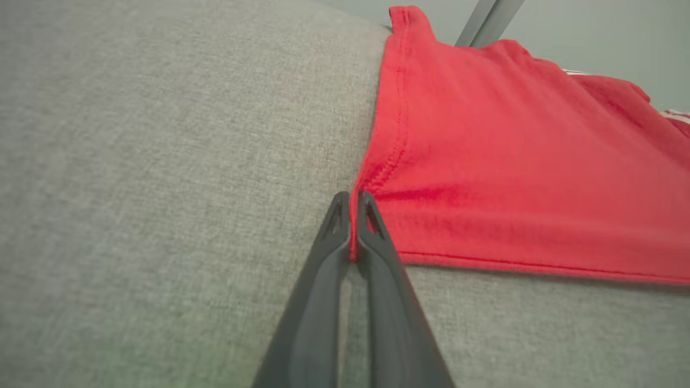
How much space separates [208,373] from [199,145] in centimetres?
8.4

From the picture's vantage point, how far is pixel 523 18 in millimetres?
499

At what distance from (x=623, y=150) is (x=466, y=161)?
0.15m

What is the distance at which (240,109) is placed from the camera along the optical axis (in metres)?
0.13

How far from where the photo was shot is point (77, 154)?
9.5cm

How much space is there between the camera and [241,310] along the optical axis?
79 millimetres

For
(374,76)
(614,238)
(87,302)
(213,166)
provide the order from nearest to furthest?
(87,302) < (213,166) < (614,238) < (374,76)

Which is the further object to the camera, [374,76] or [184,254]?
[374,76]

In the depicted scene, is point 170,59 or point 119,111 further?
point 170,59

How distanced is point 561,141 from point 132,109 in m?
0.25

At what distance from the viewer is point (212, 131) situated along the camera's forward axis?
0.381ft

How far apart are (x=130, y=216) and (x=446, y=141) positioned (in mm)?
146

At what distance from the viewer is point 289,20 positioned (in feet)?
0.66

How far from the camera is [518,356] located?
0.299 ft

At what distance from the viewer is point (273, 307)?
8.2 cm

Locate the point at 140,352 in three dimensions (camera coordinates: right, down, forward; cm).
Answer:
(-5.7, 4.6, 6.7)

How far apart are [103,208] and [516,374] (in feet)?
0.51

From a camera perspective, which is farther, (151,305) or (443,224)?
(443,224)

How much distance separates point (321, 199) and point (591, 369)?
12.4 centimetres

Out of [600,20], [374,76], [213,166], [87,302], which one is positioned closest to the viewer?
[87,302]

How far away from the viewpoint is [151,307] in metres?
0.07

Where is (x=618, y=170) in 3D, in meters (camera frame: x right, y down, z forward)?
(0.181, -0.008, 0.169)

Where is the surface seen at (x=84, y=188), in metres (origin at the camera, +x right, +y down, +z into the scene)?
(-0.094, 0.002, 0.088)
